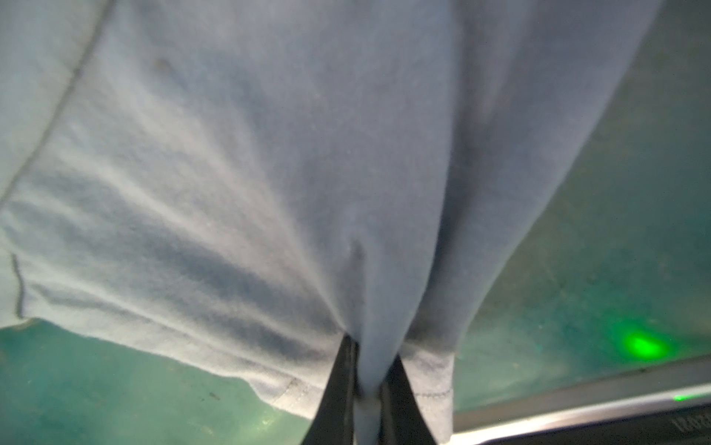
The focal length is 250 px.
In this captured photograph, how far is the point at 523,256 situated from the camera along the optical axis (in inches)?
3.20

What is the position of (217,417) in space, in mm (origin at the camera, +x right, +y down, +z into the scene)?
(-72, 99, 128)

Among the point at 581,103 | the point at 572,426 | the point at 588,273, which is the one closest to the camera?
the point at 581,103

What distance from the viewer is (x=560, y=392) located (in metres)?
0.109

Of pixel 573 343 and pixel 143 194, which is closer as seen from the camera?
pixel 143 194

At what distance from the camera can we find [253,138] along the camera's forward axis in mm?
61

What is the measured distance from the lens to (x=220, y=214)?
7.2cm

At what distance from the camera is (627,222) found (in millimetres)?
73

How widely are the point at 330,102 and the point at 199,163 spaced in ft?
0.119

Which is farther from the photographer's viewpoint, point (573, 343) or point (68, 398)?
point (68, 398)

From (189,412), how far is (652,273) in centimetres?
20.3

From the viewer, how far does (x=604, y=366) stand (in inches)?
3.97

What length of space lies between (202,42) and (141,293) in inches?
2.95

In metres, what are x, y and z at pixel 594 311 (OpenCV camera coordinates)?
(0.085, 0.034, 0.089)

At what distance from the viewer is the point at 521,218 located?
0.073 meters

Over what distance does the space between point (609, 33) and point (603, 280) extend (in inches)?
2.76

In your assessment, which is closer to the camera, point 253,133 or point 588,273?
point 253,133

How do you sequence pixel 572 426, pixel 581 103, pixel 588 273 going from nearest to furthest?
pixel 581 103, pixel 588 273, pixel 572 426

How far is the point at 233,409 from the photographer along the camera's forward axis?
4.89 inches

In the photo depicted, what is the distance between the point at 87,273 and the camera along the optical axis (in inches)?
3.00

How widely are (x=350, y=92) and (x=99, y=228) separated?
0.080 m

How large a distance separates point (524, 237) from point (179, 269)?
110 millimetres

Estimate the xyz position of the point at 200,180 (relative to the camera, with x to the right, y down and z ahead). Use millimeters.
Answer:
(-41, -8, 66)
